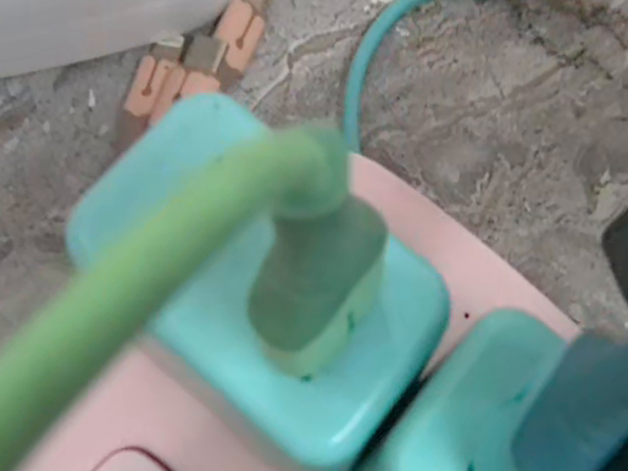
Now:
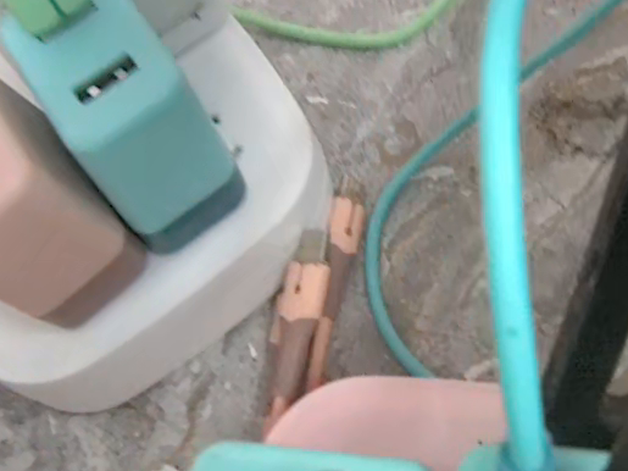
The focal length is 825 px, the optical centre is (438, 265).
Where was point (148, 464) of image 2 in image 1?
out of view
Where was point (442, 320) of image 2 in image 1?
hidden
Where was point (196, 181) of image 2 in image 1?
out of view
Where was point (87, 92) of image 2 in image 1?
out of view
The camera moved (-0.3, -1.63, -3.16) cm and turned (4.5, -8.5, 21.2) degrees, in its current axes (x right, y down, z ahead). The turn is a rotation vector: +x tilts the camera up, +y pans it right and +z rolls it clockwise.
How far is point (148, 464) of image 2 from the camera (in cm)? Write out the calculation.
Match in image 1: out of view, so can't triangulate
Estimated depth: about 20.9 cm
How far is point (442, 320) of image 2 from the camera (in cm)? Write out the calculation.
Match in image 1: hidden, so can't triangulate
Estimated depth: about 21.6 cm
